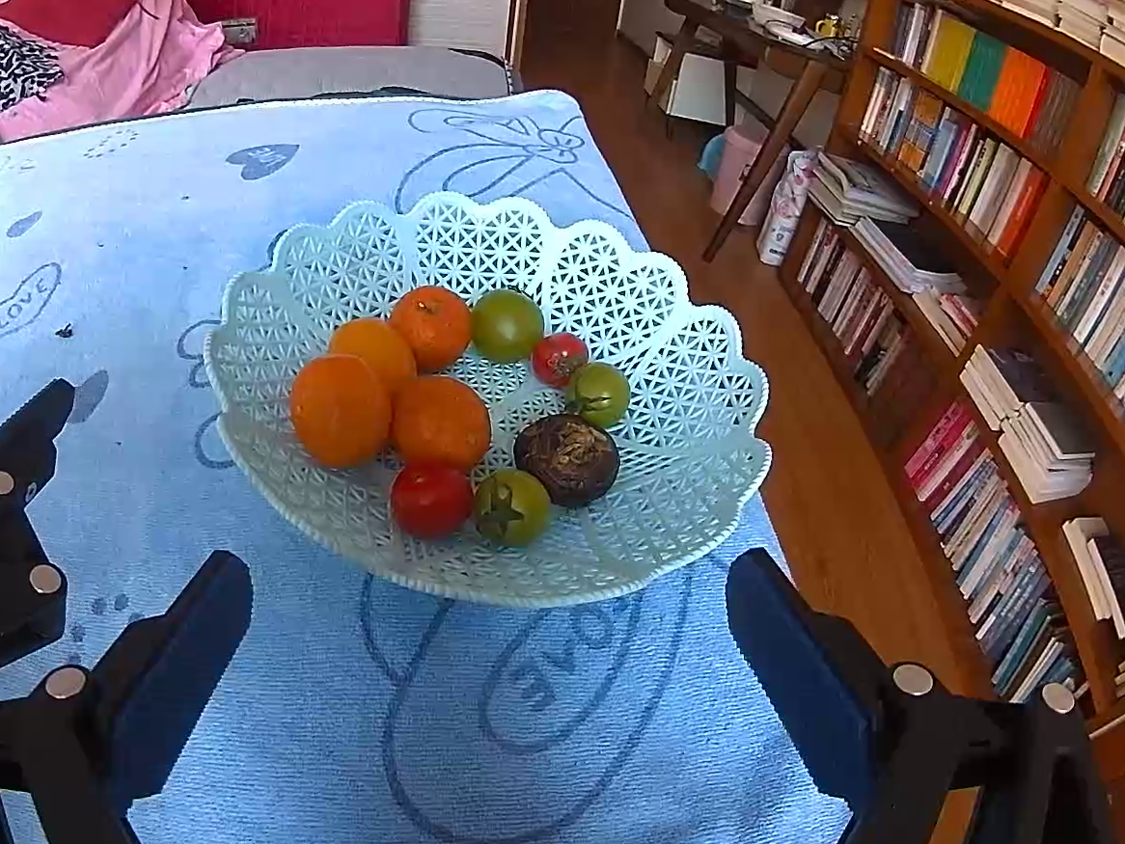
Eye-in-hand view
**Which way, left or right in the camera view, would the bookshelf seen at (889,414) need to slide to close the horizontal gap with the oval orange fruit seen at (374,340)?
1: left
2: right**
1

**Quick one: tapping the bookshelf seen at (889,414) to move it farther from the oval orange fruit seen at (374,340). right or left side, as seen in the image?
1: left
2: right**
1

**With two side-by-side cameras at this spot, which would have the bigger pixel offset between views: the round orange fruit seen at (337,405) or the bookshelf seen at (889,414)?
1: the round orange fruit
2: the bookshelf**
1

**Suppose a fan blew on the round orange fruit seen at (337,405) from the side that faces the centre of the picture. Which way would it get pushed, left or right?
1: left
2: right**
1

